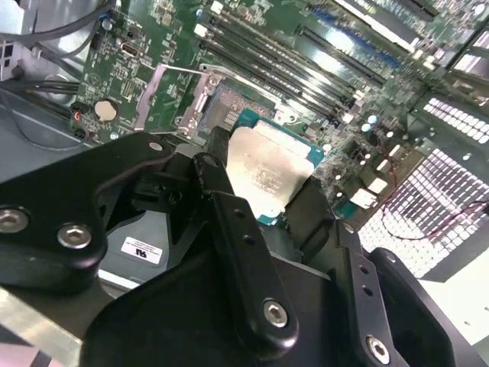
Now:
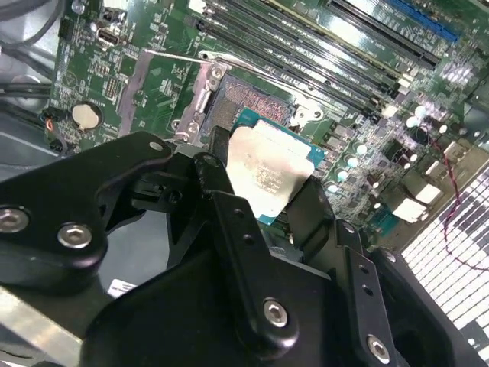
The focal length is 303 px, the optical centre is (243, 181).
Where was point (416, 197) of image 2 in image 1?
[369, 188]
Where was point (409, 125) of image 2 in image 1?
[363, 130]
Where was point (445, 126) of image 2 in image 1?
[391, 132]
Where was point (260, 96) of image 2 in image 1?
[247, 101]
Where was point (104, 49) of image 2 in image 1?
[124, 58]
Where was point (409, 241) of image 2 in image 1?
[363, 223]
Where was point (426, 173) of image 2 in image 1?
[377, 169]
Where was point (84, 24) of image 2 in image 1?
[110, 38]
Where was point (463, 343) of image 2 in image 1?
on the gripper
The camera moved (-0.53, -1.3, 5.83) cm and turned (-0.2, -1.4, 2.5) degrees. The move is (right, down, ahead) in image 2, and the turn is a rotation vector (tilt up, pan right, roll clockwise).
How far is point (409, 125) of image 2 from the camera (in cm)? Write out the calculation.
Same point in image 1: (363, 130)
Lens distortion: small
Corrected for the turn = (363, 130) rotated by (0.2, 1.4, -2.5) degrees = (369, 123)
Shift in x = 369 - 409 = -40 px
Pixels from centre = 369 - 243 = 126 px
Depth = (focal length * move right - pixels from centre * move ahead) / shift = (303 * (-0.53) - 126 * 5.83) / (-40) = (-160.59 - 734.58) / (-40) = -895.17 / (-40) = 22.4 cm
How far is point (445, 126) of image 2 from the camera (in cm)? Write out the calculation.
Same point in image 1: (391, 132)
Lens distortion: small
Corrected for the turn = (391, 132) rotated by (0.2, 1.4, -2.5) degrees = (398, 124)
Shift in x = 398 - 445 = -47 px
Pixels from centre = 398 - 243 = 155 px
Depth = (focal length * move right - pixels from centre * move ahead) / shift = (303 * (-0.53) - 155 * 5.83) / (-47) = (-160.59 - 903.65) / (-47) = -1064.24 / (-47) = 22.6 cm
